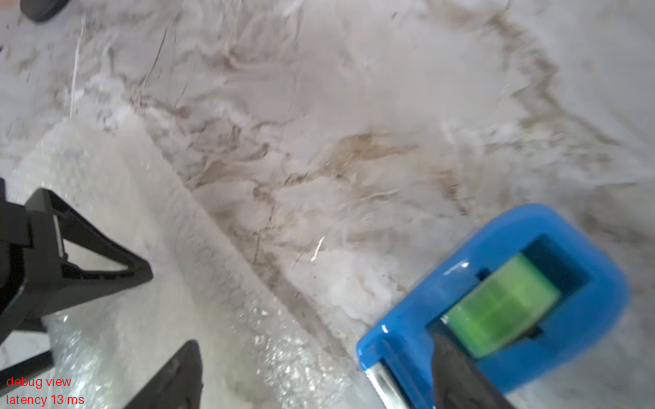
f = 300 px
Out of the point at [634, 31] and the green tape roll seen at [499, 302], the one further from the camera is the point at [634, 31].
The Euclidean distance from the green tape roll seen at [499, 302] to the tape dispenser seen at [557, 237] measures 3.8 cm.
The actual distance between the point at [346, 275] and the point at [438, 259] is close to 5.8 cm.
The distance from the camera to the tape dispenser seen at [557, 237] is 13.1 cm.
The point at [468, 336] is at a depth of 13.1 cm.
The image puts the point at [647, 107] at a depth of 17.4 cm.
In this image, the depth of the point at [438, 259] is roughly 19.0 cm.
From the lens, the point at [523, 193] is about 18.3 cm away.
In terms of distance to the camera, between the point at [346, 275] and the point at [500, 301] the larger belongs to the point at [346, 275].
